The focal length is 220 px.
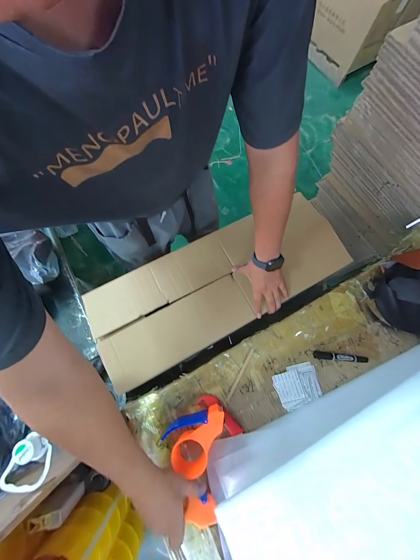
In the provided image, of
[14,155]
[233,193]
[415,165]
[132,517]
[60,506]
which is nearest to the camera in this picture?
[14,155]

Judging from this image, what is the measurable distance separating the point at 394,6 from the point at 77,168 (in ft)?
8.563

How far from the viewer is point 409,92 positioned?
0.568 metres

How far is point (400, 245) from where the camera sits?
0.731 m

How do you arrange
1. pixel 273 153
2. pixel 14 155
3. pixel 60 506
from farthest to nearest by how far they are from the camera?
1. pixel 60 506
2. pixel 273 153
3. pixel 14 155

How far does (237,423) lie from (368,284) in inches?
21.49

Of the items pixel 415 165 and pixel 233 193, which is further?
pixel 233 193

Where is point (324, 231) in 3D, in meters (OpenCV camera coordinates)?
(0.369, -0.158, 0.715)

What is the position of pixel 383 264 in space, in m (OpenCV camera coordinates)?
(0.519, -0.046, 0.662)

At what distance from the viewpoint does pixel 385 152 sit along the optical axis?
2.275 feet

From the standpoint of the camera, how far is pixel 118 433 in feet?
1.149

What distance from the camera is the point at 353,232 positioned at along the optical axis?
99.3 centimetres

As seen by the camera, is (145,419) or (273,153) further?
(145,419)

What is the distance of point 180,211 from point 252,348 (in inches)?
17.23

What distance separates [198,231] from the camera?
810 mm

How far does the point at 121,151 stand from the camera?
28.7 centimetres

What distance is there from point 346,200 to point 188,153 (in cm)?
88.8

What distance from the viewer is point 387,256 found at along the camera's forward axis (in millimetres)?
676

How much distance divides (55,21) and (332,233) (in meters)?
0.742

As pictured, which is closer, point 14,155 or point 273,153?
point 14,155

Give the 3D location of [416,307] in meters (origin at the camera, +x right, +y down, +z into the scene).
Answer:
(0.581, 0.079, 0.622)

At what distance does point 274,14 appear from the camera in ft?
0.679

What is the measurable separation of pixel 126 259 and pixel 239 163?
133.1 cm
